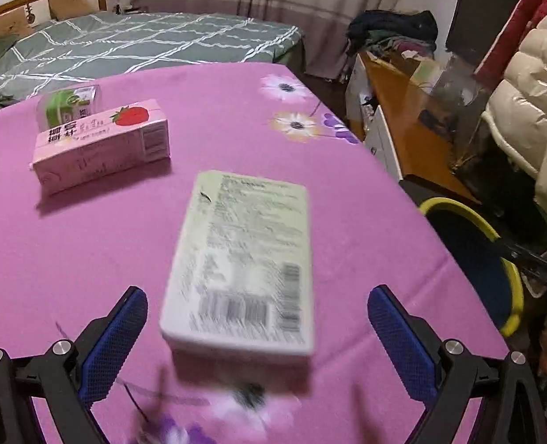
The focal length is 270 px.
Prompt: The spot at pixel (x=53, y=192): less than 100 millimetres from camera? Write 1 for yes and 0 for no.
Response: 0

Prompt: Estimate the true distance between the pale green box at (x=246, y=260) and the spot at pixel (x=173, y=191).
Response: 99 millimetres.

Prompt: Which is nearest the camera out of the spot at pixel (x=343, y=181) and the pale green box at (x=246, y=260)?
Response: The pale green box at (x=246, y=260).

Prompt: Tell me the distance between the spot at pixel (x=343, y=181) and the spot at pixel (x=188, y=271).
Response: 177 millimetres.

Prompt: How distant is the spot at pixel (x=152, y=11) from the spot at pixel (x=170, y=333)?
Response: 3491 millimetres.

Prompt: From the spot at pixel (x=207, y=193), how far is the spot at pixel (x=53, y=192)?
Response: 143 millimetres.

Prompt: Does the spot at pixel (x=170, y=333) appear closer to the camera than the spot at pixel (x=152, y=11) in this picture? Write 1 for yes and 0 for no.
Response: 1

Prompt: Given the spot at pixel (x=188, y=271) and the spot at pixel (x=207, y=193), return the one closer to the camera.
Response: The spot at pixel (x=188, y=271).

